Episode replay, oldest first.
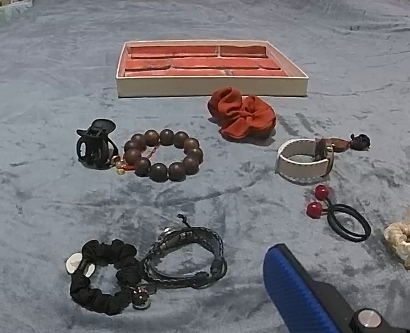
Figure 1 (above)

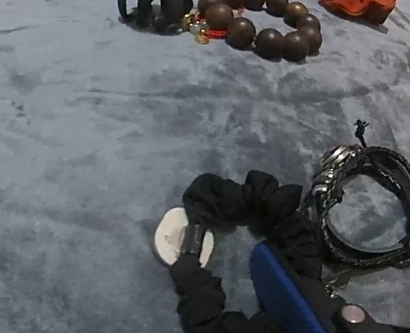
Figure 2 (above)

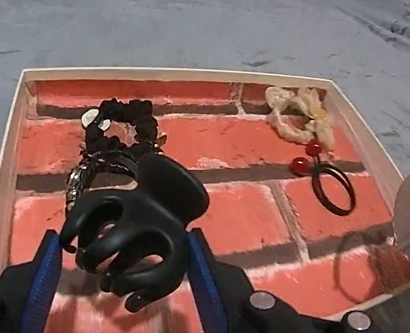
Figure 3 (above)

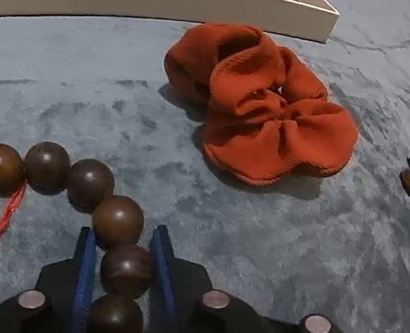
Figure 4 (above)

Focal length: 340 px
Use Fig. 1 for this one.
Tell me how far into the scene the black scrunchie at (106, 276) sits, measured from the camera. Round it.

~26 centimeters.

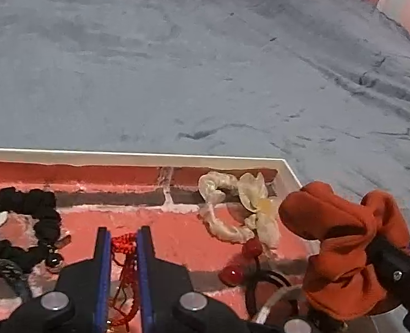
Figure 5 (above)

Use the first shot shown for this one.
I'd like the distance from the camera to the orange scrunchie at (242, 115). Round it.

~44 centimeters.

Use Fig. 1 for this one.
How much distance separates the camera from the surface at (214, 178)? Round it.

~38 centimeters.

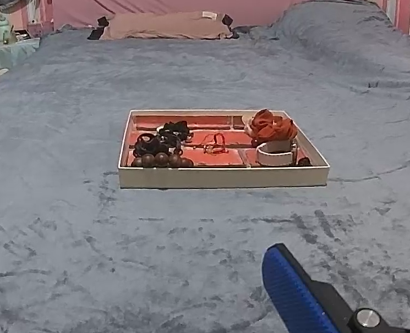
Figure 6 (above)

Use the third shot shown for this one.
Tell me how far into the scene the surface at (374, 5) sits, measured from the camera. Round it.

~74 centimeters.

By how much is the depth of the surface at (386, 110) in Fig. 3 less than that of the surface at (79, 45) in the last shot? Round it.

98 centimeters.

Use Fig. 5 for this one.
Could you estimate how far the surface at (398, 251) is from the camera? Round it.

~17 centimeters.

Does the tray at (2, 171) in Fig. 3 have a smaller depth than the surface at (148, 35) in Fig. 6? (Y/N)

Y.

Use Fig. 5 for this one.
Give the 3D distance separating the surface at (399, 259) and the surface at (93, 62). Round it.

~41 centimeters.

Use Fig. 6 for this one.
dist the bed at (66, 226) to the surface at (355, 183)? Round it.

~46 centimeters.

